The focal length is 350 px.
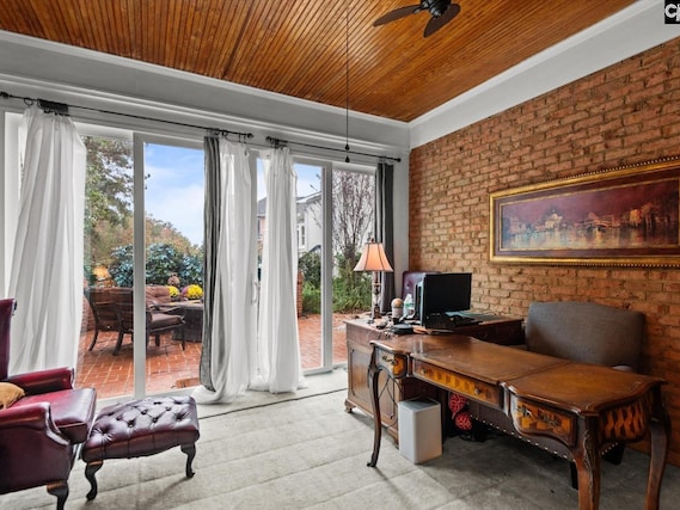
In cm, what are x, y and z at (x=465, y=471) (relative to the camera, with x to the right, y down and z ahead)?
(82, 142, 230)

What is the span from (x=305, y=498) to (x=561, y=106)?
3.61 m

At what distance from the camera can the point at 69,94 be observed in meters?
2.93

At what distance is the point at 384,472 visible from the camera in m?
2.28

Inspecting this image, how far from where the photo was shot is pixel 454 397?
2740 mm

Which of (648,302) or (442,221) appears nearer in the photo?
(648,302)

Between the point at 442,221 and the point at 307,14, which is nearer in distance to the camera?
the point at 307,14

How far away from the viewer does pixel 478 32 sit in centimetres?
285

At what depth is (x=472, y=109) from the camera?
153 inches

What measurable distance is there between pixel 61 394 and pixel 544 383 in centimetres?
283

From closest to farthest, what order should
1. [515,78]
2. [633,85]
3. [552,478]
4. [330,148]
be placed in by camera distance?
1. [552,478]
2. [633,85]
3. [515,78]
4. [330,148]

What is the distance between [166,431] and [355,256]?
297cm

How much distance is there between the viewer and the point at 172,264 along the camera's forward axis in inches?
136

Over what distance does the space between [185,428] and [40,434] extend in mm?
711

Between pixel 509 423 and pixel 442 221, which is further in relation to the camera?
pixel 442 221

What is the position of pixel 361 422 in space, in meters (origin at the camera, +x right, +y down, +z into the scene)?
(0.18, 1.44, 2.99)

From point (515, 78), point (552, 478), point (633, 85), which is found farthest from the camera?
point (515, 78)

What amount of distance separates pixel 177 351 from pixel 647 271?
13.5 feet

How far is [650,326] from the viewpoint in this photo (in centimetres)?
256

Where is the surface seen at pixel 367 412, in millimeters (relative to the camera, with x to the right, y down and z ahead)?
(230, 1351, 2971)

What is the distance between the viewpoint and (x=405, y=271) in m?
4.67

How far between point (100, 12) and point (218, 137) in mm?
1273

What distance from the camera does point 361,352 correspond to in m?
3.01
